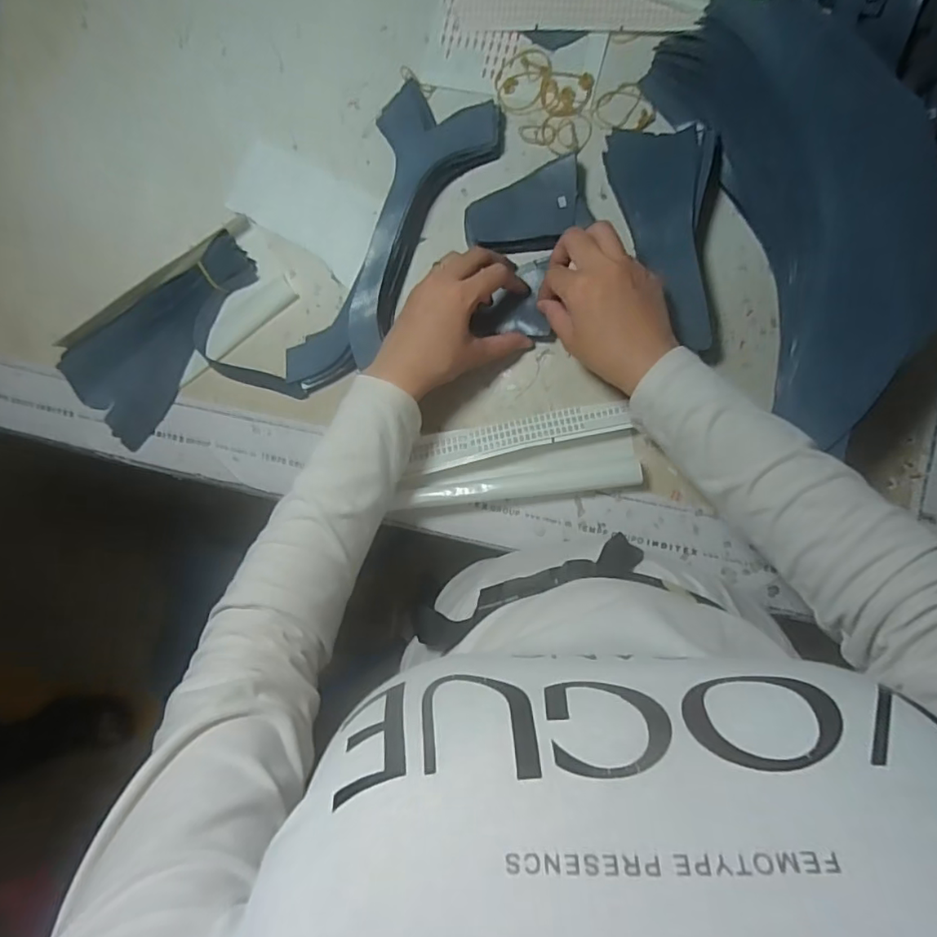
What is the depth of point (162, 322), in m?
0.495
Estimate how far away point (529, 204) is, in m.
0.449
